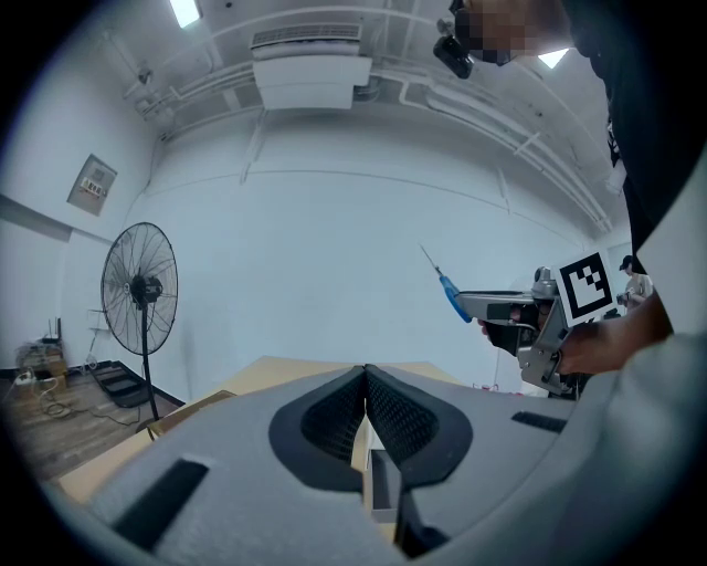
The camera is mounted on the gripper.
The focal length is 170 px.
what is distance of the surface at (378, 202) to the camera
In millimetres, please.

about 1173 millimetres

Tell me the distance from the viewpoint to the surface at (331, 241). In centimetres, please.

about 109.9 centimetres

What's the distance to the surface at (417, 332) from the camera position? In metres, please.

about 1.079 metres

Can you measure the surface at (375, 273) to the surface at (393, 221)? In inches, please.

about 16.5 inches

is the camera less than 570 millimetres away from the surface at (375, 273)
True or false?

false

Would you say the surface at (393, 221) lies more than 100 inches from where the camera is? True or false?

false

